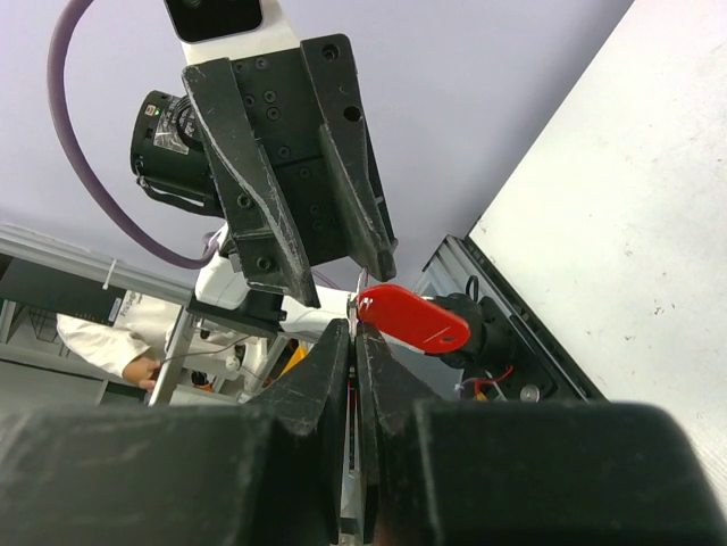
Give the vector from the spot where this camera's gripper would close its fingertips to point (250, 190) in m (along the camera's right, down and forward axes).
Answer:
(-0.040, -0.050, 0.024)

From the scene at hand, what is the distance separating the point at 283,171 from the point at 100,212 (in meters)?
0.633

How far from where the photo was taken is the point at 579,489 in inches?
1.19

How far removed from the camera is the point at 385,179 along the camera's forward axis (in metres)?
0.781

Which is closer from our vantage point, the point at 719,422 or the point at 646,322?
the point at 719,422

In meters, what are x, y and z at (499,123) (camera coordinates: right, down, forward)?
(0.236, -0.253, 0.762)

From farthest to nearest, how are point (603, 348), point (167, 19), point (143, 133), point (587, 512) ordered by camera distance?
point (167, 19)
point (603, 348)
point (143, 133)
point (587, 512)

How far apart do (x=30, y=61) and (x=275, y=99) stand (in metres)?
0.591

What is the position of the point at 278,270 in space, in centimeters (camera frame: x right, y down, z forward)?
(-3.7, -0.1, 20.3)

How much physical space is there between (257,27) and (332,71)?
0.048 metres

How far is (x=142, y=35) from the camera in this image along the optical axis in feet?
1.953

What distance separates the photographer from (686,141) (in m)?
0.516

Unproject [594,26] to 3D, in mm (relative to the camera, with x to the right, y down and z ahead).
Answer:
(371, -389, 703)

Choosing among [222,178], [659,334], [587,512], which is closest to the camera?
[587,512]

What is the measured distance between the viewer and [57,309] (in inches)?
34.59

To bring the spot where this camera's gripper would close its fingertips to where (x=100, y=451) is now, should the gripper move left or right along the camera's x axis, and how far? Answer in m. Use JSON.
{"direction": "left", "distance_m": 0.016}

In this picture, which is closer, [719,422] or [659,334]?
[719,422]

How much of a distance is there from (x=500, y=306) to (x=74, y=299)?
2.642 feet

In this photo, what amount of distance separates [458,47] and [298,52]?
1.858ft

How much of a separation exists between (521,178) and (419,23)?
0.293 meters

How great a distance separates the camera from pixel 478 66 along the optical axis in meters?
0.705

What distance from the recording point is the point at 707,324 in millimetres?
435

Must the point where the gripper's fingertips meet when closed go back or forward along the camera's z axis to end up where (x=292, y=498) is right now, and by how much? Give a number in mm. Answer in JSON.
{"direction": "back", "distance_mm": 99}

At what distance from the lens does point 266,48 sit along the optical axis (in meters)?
0.209

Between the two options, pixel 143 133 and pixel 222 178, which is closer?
pixel 222 178

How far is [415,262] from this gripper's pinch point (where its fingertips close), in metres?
0.753

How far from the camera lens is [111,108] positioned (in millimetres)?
636
